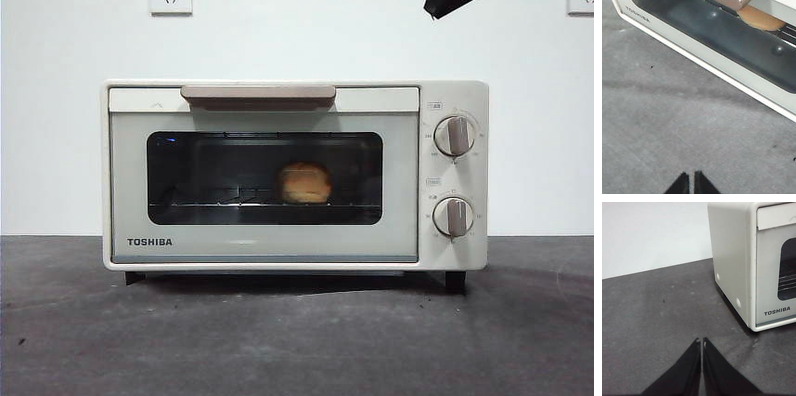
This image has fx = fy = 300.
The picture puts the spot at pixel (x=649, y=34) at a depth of 442 millimeters.
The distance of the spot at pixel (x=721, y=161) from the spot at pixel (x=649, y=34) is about 217 millimeters.
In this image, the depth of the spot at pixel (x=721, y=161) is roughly 342 millimeters.
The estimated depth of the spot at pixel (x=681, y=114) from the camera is 375 millimeters.
